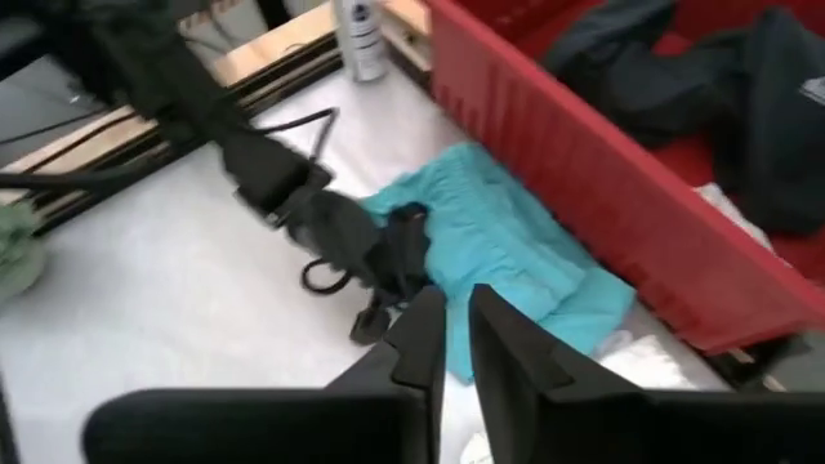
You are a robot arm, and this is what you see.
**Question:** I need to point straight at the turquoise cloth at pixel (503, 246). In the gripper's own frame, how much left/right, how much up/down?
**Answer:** 0.096 meters right, then 0.140 meters down.

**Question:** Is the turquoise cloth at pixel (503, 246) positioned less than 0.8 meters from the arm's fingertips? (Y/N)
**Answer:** Y.

